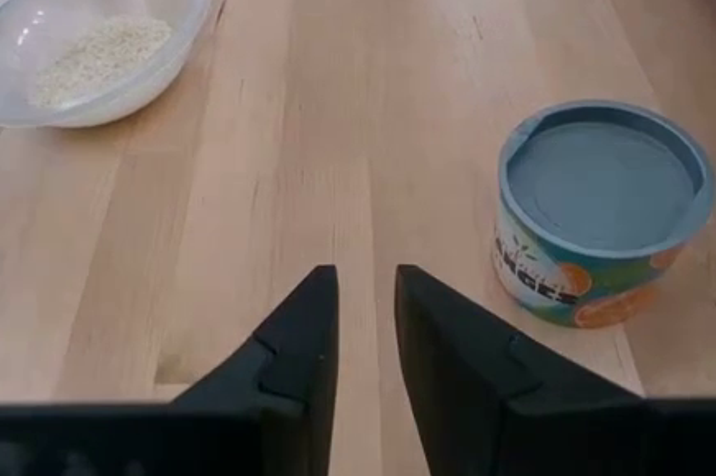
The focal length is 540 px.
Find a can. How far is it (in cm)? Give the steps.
Location: (605, 173)
Edge pixels: (597, 325), (611, 102)
Size in pixels = √((611 - 597)² + (325 - 102)²) = 223 px
Actual size ≈ 8.1 cm
Distance from the camera = focal length × actual size / size in pixels = 540 × 8.1 / 223 = 19.6 cm
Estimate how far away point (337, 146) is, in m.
0.28
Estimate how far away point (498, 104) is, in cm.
27.3
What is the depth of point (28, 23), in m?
0.34
